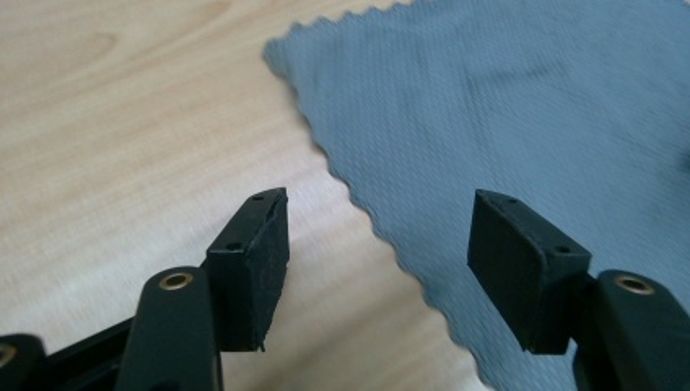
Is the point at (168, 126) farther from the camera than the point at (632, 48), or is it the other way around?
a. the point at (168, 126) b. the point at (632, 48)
b.
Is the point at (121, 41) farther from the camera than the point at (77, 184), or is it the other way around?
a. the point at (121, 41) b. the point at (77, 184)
a.
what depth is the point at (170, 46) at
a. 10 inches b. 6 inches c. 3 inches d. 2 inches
b.
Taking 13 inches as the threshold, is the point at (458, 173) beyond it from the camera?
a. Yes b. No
b.
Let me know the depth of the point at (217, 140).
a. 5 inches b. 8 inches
a.
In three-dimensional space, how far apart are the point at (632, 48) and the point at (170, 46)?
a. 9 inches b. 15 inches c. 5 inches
a.
